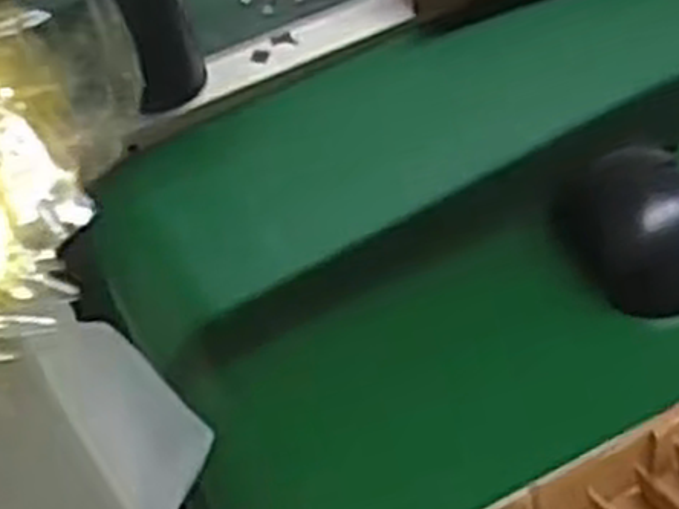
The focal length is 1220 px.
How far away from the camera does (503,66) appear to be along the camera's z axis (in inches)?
40.40

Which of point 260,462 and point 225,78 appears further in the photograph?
point 225,78

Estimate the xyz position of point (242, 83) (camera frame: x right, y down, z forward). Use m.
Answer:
(-0.077, -0.137, 0.975)

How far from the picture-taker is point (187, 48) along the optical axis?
929 millimetres

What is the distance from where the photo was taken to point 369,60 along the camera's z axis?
0.986 metres

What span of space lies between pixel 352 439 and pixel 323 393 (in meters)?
0.038

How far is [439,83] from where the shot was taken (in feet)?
3.304

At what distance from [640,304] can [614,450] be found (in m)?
0.149

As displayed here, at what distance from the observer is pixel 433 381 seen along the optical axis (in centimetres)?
87.9

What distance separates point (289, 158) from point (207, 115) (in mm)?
74

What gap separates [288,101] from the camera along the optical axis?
0.984 m

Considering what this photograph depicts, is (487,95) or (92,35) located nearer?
(92,35)

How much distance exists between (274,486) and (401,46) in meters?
0.376

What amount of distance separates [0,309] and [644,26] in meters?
0.860

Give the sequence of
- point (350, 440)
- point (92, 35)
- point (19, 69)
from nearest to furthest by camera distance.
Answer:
point (19, 69) → point (92, 35) → point (350, 440)

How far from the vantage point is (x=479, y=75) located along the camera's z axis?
101.9 cm

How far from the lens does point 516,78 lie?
40.58 inches

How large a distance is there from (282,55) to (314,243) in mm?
154

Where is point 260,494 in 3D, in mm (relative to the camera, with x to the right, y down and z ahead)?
(-50, 156, 815)

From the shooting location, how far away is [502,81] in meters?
1.027

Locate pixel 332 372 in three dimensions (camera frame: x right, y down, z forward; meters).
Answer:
(-0.004, 0.081, 0.854)

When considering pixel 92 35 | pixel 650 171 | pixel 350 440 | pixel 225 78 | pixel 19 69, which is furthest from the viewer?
pixel 225 78

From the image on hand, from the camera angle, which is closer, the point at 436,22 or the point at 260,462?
the point at 260,462
